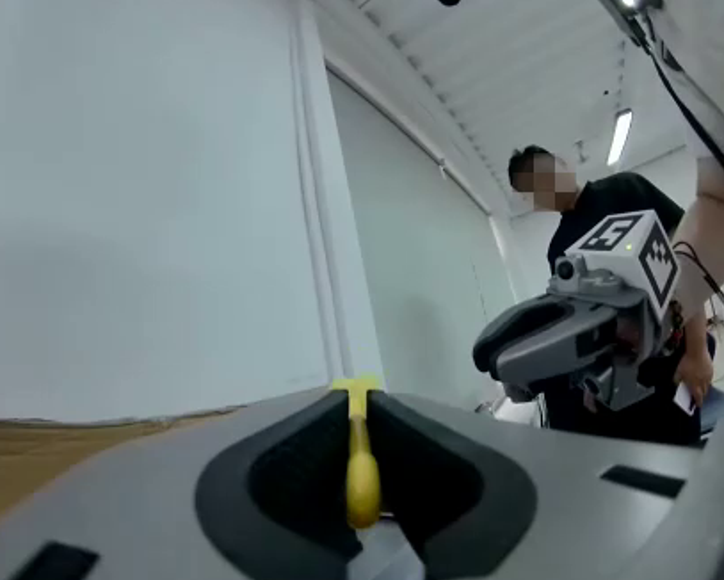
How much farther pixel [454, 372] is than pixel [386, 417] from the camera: 128 centimetres.
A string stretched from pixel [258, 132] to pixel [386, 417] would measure 60 centimetres.
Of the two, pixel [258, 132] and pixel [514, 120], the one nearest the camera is pixel [258, 132].
